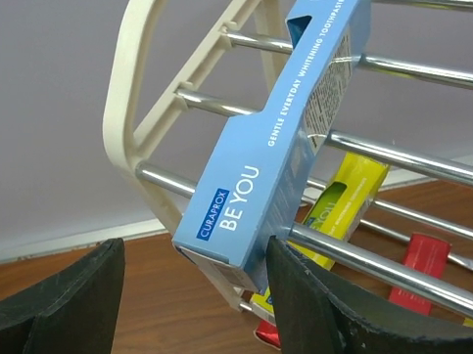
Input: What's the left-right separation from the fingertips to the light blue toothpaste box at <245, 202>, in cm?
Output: 2.0cm to the right
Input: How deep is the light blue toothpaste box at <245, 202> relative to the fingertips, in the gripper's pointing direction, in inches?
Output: around 0.5in
